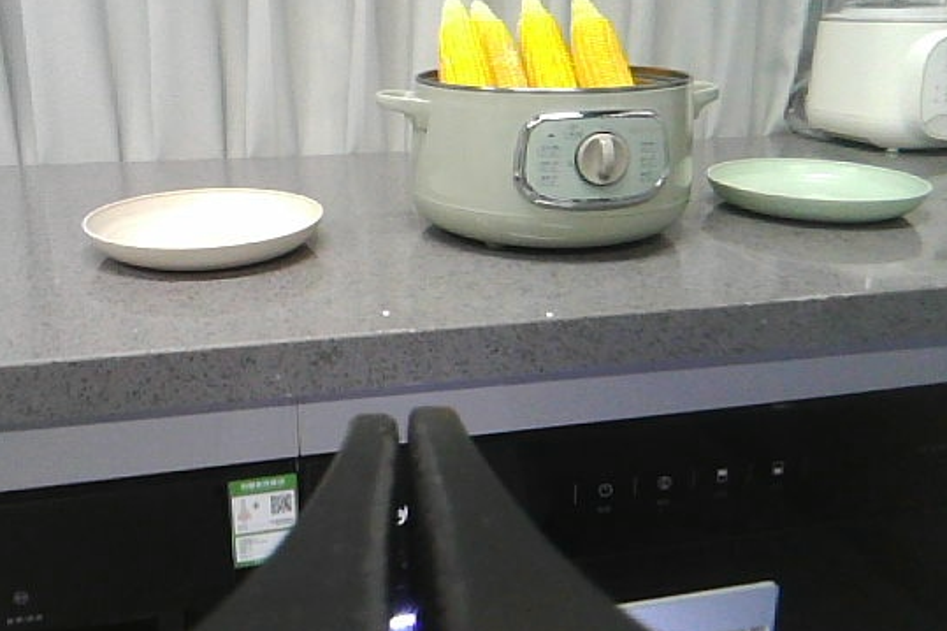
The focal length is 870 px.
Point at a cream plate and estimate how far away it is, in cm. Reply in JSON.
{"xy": [194, 227], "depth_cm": 76.7}
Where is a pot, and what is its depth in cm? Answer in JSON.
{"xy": [513, 166], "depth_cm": 66.3}
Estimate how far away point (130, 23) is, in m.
1.08
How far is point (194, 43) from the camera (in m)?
1.08
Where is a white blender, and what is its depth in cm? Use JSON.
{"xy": [896, 55], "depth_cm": 108.1}
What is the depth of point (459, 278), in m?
0.65
